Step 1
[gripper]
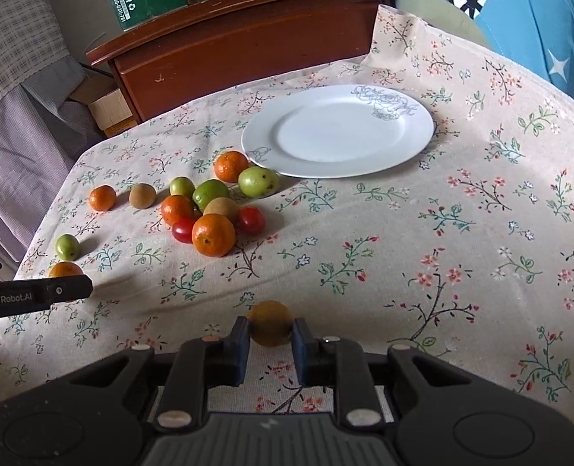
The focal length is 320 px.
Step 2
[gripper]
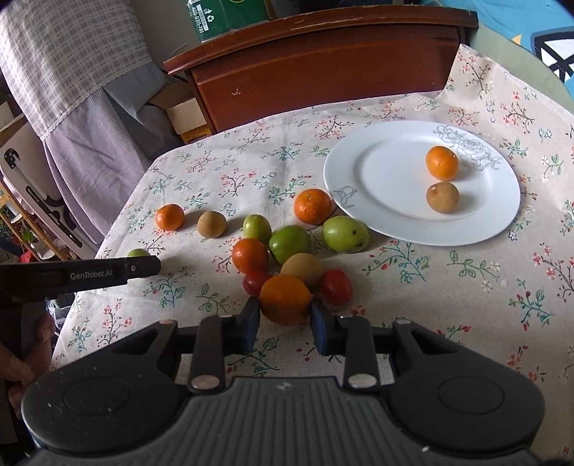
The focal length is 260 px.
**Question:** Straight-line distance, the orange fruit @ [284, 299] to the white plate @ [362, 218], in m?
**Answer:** 0.105 m.

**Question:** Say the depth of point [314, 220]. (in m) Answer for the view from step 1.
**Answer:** 0.250 m.

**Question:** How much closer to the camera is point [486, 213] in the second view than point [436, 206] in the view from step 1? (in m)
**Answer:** 0.053 m.

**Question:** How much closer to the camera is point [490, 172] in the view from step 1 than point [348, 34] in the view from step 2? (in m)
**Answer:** 0.042 m.

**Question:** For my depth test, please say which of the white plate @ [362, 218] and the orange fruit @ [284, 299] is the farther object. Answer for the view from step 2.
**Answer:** The white plate.

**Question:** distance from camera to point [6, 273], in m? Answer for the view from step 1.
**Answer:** 0.664 m.

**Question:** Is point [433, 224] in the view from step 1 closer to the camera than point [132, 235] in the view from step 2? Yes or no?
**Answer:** Yes.

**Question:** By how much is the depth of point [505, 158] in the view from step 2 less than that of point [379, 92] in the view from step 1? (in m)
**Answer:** 0.145 m.

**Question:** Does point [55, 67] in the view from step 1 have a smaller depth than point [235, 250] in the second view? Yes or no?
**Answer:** No.

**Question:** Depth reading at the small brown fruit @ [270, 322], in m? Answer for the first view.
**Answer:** 0.140 m.

